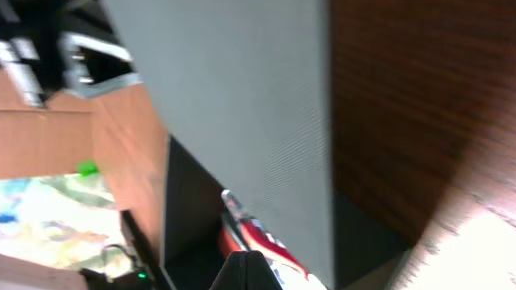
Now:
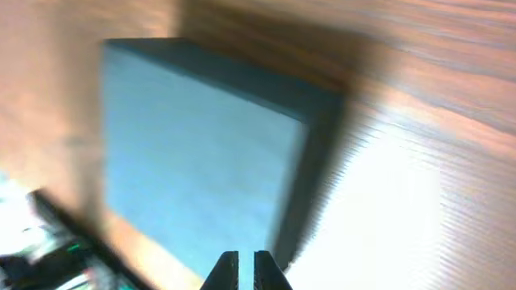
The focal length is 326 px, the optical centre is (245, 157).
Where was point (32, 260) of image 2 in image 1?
[110, 278]
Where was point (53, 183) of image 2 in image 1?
[138, 208]
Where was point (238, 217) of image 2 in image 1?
out of view
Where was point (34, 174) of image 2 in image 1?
[126, 195]
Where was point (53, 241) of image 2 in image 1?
[129, 263]
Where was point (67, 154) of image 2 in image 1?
[150, 189]
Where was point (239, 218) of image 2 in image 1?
out of view
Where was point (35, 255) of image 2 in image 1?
[113, 274]
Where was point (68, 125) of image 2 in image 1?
[153, 164]
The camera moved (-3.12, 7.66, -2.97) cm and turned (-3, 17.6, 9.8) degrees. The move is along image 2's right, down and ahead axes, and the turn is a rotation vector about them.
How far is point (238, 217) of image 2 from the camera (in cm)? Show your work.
Match in image 1: out of view, so can't triangulate
Depth ≈ 24.5 cm
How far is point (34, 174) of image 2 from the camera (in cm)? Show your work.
Match in image 1: (126, 195)
Lens distortion: small
Corrected for the turn = (126, 195) rotated by (3, -17.6, -9.8) degrees = (4, 216)
Shift in y = 216 − 174 = 42 px
Pixels from centre = 216 − 157 = 59 px
Depth = (focal length × move down − pixels from centre × move ahead) ÷ shift = (326 × 7.66 − 59 × (-2.97)) ÷ 42 = (2497.16 − (-175.23)) ÷ 42 = 2672.39 ÷ 42 = 63.6 cm
